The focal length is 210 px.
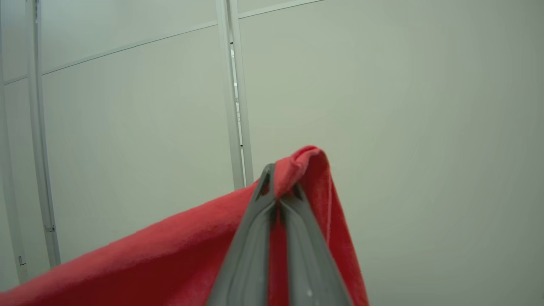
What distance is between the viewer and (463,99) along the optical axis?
1.990 feet

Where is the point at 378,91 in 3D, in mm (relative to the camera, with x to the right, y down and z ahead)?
(340, -192, 658)

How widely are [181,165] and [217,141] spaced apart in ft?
0.603

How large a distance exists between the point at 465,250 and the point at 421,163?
29.6 cm

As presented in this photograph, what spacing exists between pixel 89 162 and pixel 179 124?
0.491m

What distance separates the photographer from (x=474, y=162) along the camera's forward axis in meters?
0.608

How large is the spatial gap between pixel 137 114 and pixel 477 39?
3.964 feet

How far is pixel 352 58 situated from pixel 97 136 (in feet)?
3.520

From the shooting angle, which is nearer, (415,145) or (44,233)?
(415,145)

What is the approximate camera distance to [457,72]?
606mm

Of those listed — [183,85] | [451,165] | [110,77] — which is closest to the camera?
[451,165]

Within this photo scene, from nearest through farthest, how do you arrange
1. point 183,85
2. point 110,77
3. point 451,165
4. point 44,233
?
point 451,165
point 183,85
point 110,77
point 44,233

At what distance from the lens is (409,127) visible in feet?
2.113

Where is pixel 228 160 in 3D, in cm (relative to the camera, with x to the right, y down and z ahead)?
(-15.6, 3.3, 78.1)

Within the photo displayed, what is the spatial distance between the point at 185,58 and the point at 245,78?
0.261 m

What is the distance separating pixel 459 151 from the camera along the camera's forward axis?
61.7cm

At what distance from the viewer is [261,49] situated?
0.736 m

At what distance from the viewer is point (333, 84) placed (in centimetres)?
68.7

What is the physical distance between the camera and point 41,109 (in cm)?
96.8

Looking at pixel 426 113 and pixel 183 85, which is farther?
pixel 183 85

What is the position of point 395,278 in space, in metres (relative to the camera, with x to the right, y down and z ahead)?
(0.398, 0.407, 0.657)

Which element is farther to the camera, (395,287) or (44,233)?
(44,233)

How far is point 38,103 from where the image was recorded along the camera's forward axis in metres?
0.961
